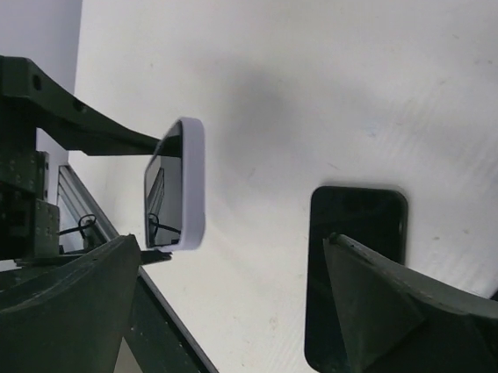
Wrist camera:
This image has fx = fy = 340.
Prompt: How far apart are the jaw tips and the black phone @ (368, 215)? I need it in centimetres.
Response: about 12.2 centimetres

